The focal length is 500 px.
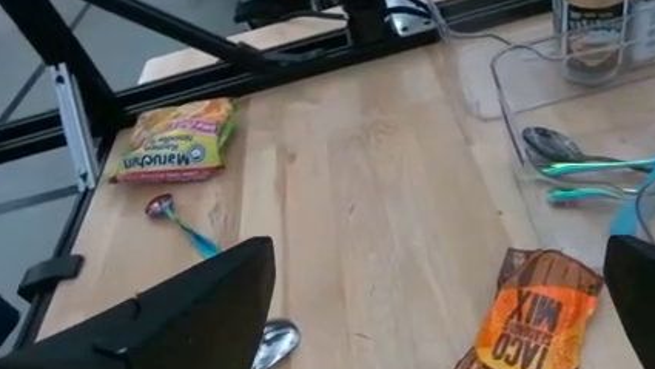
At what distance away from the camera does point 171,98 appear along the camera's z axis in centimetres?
68.9

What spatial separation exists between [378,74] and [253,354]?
55.0cm

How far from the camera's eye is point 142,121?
24.67 inches

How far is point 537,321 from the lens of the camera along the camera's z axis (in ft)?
1.029

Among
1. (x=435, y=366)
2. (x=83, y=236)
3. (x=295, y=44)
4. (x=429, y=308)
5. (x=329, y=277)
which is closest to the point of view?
(x=435, y=366)

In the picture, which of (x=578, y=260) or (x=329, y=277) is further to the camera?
(x=329, y=277)

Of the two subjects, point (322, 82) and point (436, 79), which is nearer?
point (436, 79)

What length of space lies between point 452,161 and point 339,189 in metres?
0.113

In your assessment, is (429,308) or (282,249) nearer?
(429,308)

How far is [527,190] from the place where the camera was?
41.8 centimetres

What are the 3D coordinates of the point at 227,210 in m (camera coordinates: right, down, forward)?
(-0.099, 0.026, 0.519)

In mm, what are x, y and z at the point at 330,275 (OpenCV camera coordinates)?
(4, 76, 421)

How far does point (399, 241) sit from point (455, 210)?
57mm

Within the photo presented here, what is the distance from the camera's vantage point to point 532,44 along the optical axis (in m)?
0.568

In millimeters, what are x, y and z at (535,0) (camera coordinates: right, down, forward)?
(272, -240, 615)

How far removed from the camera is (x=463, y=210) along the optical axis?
42.7 cm

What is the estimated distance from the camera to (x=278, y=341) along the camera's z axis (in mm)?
386

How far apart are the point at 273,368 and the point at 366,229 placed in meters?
0.138

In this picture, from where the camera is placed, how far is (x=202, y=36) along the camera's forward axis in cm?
61.7

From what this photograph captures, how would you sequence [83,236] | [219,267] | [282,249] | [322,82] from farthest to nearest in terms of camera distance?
[322,82], [83,236], [282,249], [219,267]

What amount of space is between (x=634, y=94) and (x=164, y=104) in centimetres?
56.3

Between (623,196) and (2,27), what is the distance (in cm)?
443.6

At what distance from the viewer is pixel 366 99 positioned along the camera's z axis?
1.922 feet
